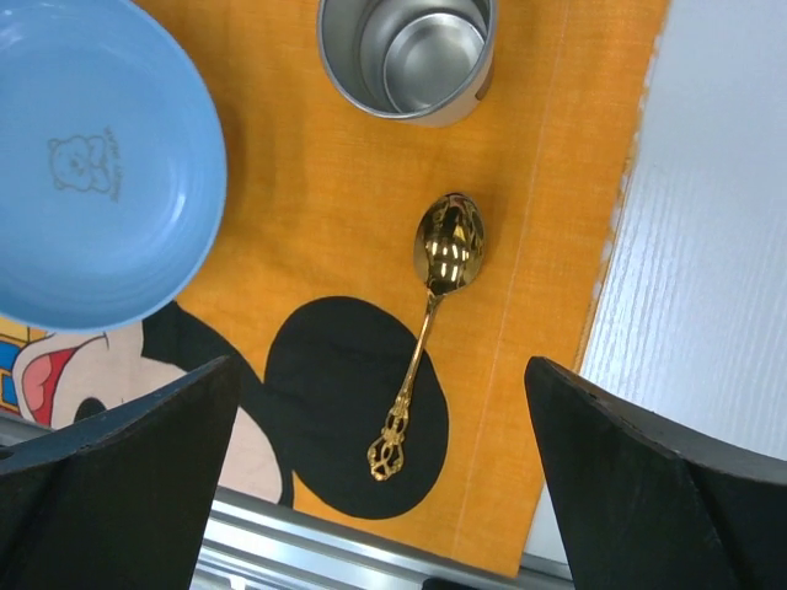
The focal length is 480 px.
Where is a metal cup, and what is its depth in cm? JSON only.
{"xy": [408, 60], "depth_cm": 27.9}
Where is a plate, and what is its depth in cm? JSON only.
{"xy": [113, 156], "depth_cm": 31.5}
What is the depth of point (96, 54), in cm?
29.2
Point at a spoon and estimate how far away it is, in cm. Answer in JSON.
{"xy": [449, 236], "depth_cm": 26.8}
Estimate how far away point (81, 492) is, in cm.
7.3
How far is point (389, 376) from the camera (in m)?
0.324
